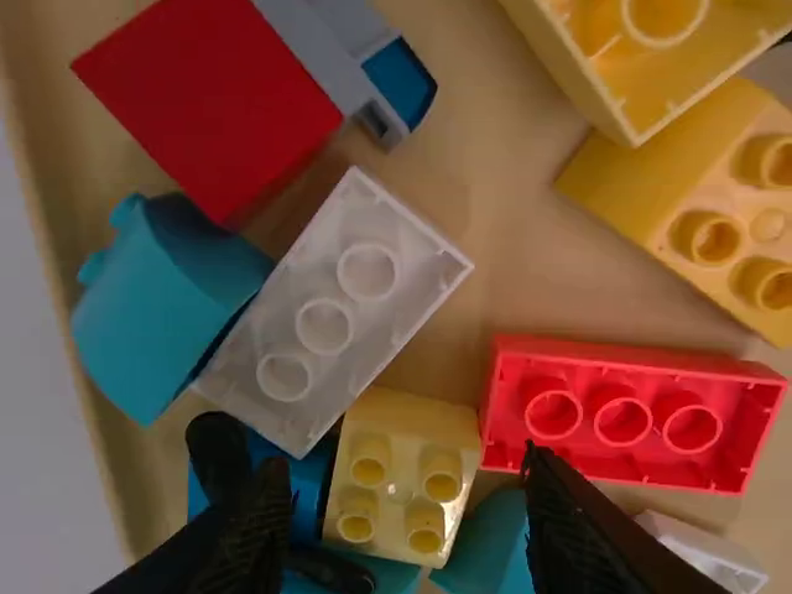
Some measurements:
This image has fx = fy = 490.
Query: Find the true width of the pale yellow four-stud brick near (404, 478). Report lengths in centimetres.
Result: 3.2
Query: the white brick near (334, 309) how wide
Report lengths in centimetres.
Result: 3.3
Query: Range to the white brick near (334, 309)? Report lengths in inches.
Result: 4.2
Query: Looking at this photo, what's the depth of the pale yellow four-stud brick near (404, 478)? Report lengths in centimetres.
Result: 11.4
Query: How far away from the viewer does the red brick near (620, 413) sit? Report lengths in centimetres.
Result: 11.6
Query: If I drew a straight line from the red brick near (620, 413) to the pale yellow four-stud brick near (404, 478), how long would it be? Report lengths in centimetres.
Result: 5.4
